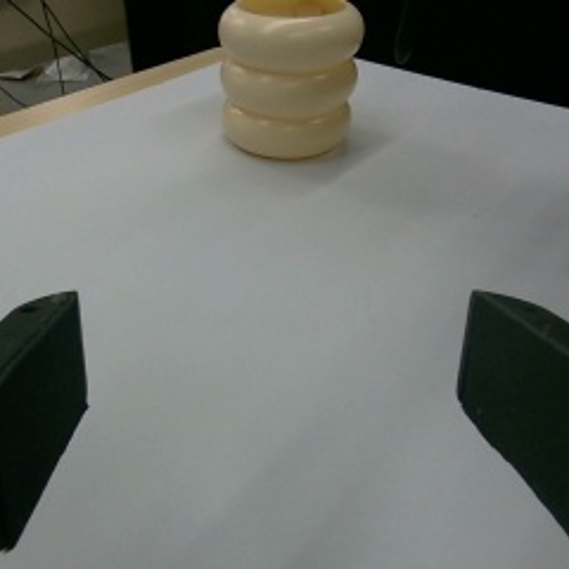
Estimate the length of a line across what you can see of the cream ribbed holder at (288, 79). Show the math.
Actual size ≈ 9.5 cm
Edges: (221, 80), (354, 80)
Size in pixels = 354 - 221 = 133 px
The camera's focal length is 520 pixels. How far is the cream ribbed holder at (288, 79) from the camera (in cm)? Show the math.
Distance from the camera = focal length · actual size / size in pixels = 520 · 9.5 / 133 = 37.1 cm
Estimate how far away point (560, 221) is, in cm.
33.4
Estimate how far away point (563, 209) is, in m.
0.343
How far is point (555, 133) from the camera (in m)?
0.434
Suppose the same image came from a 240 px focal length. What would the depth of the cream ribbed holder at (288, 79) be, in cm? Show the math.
Distance from the camera = focal length · actual size / size in pixels = 240 · 9.5 / 133 = 17.1 cm
